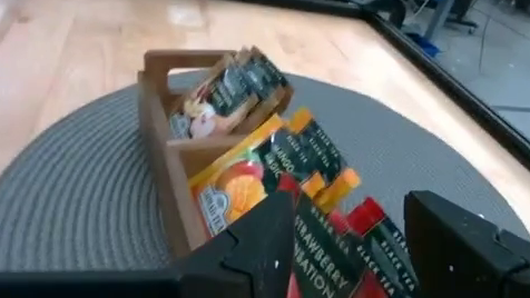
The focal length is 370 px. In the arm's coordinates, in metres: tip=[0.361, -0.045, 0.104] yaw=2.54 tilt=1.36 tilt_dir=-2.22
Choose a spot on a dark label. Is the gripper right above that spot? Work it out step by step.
Dark label: pixel (329, 272)
Spot straight below the gripper: (313, 289)
Offset right in the image ~ 0.005 m
Offset up in the image ~ 0.006 m
Image right, in the arm's axes = (cos(yaw), sin(yaw)) = (cos(2.54), sin(2.54)) = (-0.824, 0.566)
Image up, in the arm's axes = (-sin(yaw), cos(yaw)) = (-0.566, -0.824)
Move = offset right * image right + offset up * image up = 0.005 * (-0.824, 0.566) + 0.006 * (-0.566, -0.824) = (-0.008, -0.002) m
New position = tip + move = (0.361, -0.045) + (-0.008, -0.002) = (0.353, -0.047) m
Length of the move = sqrt((-0.008)**2 + (-0.002)**2) = 0.008 m
Lined up (within 0.02 m)? 0.008 < 0.02, so yes
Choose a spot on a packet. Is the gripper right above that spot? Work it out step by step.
Packet: pixel (341, 178)
Spot straight below the gripper: (313, 289)
Offset right in the image ~ 0.013 m
Offset up in the image ~ 0.062 m
Image right, in the arm's axes = (cos(yaw), sin(yaw)) = (cos(2.54), sin(2.54)) = (-0.824, 0.566)
Image up, in the arm's axes = (-sin(yaw), cos(yaw)) = (-0.566, -0.824)
Move = offset right * image right + offset up * image up = 0.013 * (-0.824, 0.566) + 0.062 * (-0.566, -0.824) = (-0.046, -0.044) m
New position = tip + move = (0.361, -0.045) + (-0.046, -0.044) = (0.315, -0.089) m
Length of the move = sqrt((-0.046)**2 + (-0.044)**2) = 0.064 m
Lined up (within 0.02 m)? 0.064 >= 0.02, so no
